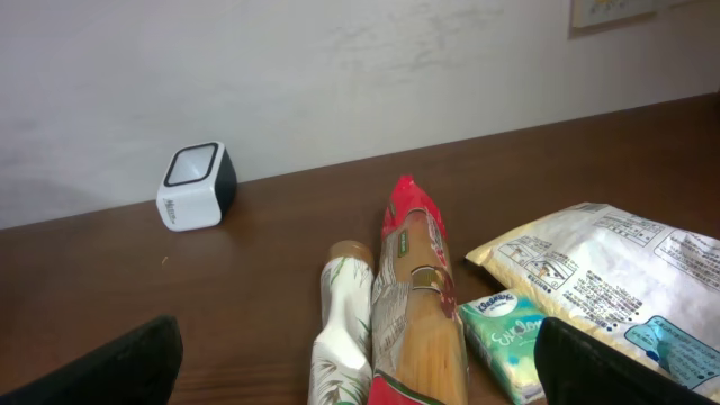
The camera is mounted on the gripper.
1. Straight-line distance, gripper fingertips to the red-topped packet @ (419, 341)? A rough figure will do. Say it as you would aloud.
Fourteen centimetres
